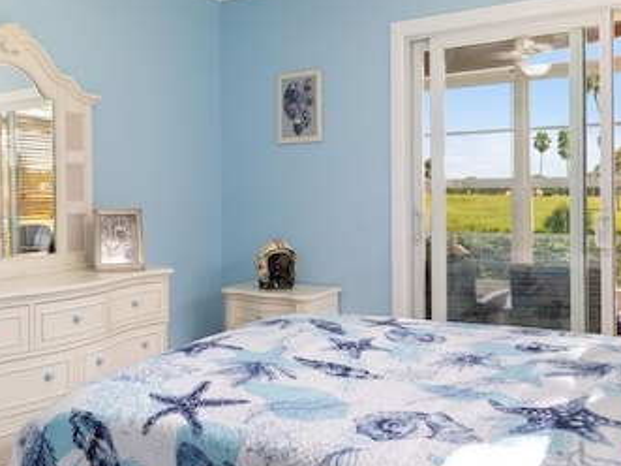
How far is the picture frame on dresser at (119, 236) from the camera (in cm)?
316.2
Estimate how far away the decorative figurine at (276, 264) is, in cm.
362.3
